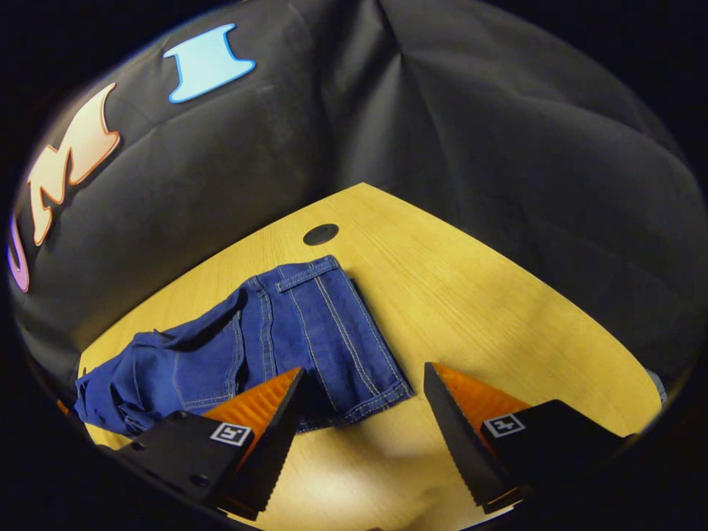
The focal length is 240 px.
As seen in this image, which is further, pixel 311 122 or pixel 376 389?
pixel 311 122

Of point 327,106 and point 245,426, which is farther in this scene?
point 327,106

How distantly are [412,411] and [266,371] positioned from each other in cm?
12.5

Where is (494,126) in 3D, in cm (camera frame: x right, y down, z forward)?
(32.0, -37.0, 38.8)

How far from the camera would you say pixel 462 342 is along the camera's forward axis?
0.18 metres

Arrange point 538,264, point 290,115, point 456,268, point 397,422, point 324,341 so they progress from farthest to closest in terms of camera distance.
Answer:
point 538,264 → point 290,115 → point 456,268 → point 324,341 → point 397,422

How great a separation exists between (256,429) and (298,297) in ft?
0.54

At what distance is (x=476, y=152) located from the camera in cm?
48.6

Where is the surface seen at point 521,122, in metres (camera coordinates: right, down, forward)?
(0.346, -0.347, 0.315)

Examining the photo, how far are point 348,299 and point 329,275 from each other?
0.129 ft

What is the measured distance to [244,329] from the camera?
0.724ft

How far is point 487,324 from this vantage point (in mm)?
180

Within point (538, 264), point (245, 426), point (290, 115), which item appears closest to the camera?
point (245, 426)

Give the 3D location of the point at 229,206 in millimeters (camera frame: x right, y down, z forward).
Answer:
(-257, -138, 431)

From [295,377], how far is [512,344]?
0.556 feet

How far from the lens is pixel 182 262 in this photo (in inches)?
16.92

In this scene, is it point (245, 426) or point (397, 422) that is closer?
point (245, 426)

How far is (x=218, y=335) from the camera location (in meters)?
0.22

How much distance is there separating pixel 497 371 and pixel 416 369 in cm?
6.7

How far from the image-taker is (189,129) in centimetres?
29.4

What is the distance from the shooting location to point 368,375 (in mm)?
159

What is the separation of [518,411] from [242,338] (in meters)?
0.23

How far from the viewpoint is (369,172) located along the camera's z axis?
55.2 centimetres
